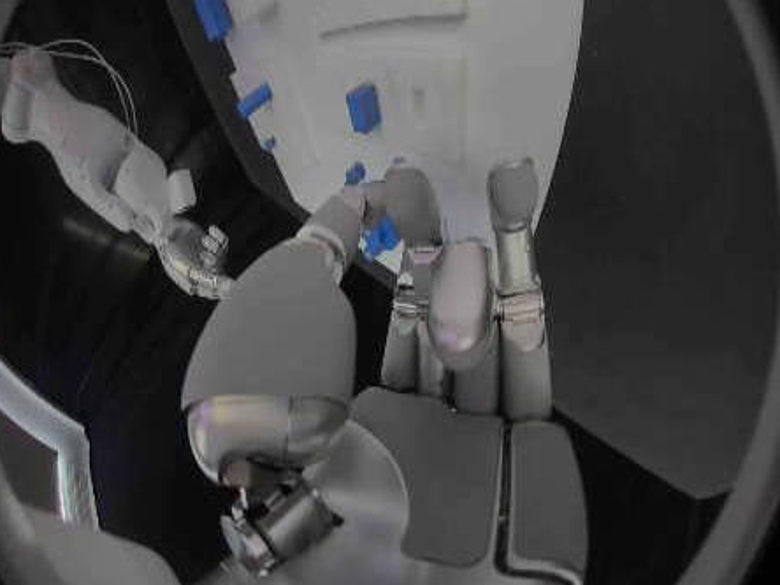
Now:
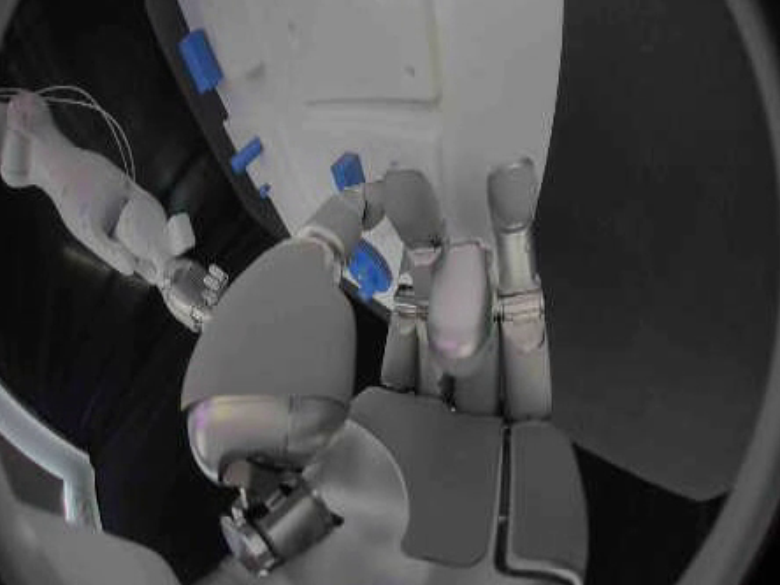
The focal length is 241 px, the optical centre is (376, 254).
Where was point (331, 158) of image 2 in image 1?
[345, 90]
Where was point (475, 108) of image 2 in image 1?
[501, 29]
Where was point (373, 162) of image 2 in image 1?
[389, 92]
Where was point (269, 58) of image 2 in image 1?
out of view
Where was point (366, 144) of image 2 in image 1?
[383, 72]
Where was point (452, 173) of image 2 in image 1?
[475, 101]
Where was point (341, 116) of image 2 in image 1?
[359, 46]
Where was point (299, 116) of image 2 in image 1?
[312, 54]
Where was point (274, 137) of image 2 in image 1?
[284, 81]
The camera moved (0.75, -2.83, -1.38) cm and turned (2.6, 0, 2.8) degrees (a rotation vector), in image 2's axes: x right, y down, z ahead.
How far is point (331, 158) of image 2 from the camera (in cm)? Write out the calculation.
Match in image 1: (345, 90)
Lens distortion: too large to triangulate
Depth by eye ≈ 19.7 cm
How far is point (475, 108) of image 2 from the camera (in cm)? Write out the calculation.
Match in image 1: (501, 29)
Lens distortion: too large to triangulate
Depth by eye ≈ 10.5 cm
